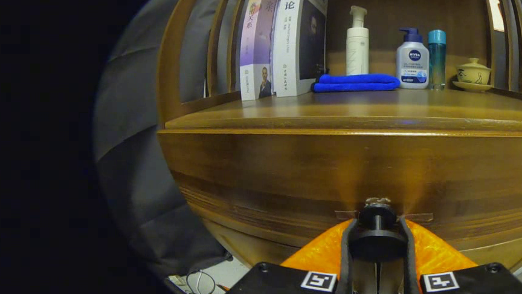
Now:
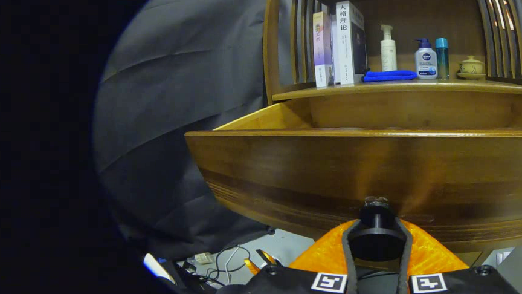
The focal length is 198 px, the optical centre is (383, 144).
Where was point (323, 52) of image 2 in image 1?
[253, 45]
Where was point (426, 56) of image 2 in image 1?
[415, 54]
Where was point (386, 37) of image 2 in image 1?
[357, 23]
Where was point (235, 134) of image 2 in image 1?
moved
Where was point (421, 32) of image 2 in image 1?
[406, 22]
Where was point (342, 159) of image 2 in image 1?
moved
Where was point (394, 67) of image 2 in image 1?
[364, 69]
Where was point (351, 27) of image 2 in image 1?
[302, 6]
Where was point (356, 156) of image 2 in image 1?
moved
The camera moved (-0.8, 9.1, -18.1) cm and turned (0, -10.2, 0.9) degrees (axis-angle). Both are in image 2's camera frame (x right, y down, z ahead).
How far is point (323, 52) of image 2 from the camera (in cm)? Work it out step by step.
Same point in image 1: (253, 45)
Lens distortion: too large to triangulate
Depth by eye: about 42.3 cm
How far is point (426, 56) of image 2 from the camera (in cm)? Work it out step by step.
Same point in image 1: (415, 54)
Lens distortion: too large to triangulate
Depth by eye: about 48.3 cm
